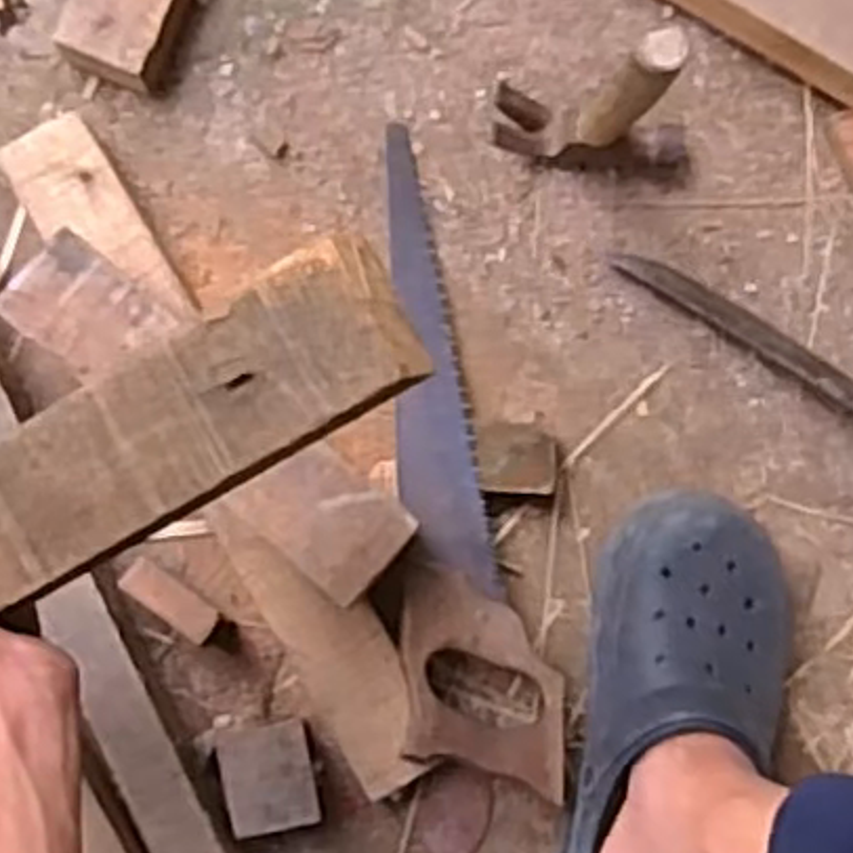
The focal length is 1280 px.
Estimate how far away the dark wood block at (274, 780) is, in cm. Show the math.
Endpoints: (256, 722), (280, 836)
Real span ≈ 6.9 cm
Apparent span = √((280 − 256)² + (836 − 722)²) = 116 px
Distance = focal length × real span ÷ apparent span = 1280 × 6.9 ÷ 116 = 76.1 cm
